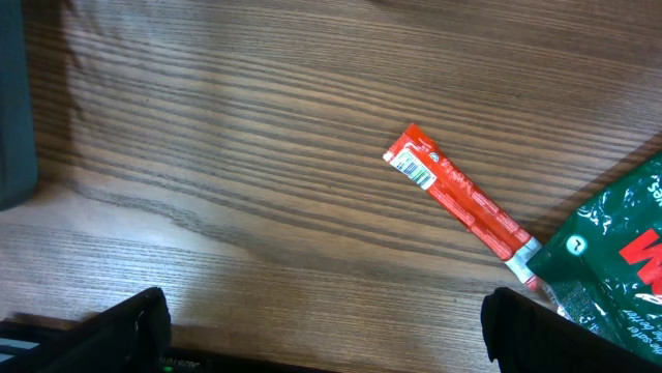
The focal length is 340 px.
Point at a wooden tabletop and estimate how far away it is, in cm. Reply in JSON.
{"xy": [229, 135], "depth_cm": 24.8}
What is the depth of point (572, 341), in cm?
6.5
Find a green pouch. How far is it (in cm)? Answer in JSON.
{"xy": [610, 258], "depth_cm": 24.5}
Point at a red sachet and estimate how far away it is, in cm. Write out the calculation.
Position in the image: (461, 203)
Edge pixels: (397, 140), (529, 257)
Size in the image = √((529 − 397)² + (257 − 140)²) = 176 px
Actual size ≈ 13.1 cm
Depth = focal length × actual size ÷ size in the image = 340 × 13.1 ÷ 176 = 25.3 cm
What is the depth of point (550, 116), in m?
0.244
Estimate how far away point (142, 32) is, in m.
0.240
